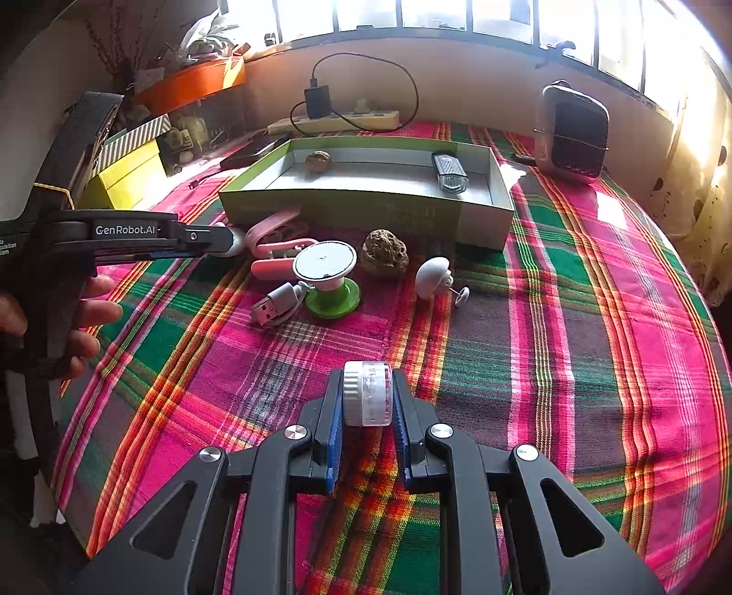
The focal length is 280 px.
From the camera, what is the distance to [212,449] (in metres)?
0.066

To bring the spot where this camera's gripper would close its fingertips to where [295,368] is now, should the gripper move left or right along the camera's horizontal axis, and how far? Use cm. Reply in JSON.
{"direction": "left", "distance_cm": 3.7}

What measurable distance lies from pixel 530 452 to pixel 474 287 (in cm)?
11.7

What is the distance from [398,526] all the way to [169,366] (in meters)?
0.155

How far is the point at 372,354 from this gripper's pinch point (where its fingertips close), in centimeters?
1.7

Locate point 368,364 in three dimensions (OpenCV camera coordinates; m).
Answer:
(0.001, 0.024, 0.113)

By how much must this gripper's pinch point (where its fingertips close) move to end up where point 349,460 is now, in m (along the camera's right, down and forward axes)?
(-0.008, 0.029, -0.022)

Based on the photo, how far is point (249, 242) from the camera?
189 millimetres

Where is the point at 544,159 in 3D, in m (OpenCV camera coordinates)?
(0.240, -0.197, 0.282)

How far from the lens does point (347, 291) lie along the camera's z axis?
16.2cm

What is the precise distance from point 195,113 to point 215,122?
65 mm

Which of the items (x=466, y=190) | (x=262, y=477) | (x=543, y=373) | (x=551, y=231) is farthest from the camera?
(x=466, y=190)

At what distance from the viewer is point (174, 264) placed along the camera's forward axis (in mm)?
212

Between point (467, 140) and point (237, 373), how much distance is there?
46.7 centimetres

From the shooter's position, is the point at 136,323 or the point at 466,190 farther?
the point at 466,190

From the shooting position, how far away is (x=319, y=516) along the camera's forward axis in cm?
9.1

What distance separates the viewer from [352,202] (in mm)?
193

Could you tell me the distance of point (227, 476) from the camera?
0.062 metres

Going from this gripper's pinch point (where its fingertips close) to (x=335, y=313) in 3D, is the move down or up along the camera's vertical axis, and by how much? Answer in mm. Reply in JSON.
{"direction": "up", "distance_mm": 32}

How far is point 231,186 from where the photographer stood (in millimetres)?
230

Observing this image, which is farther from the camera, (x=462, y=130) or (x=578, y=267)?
(x=462, y=130)

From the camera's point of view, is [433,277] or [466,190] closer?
[433,277]

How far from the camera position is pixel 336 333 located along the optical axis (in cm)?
15.1

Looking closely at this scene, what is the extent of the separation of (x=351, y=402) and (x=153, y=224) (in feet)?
0.420

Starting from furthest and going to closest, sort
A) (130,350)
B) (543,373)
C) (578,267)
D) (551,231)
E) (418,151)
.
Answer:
(418,151), (551,231), (578,267), (130,350), (543,373)

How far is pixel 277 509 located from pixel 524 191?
1.105 ft

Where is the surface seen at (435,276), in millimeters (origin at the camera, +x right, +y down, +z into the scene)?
(38, -16, 147)
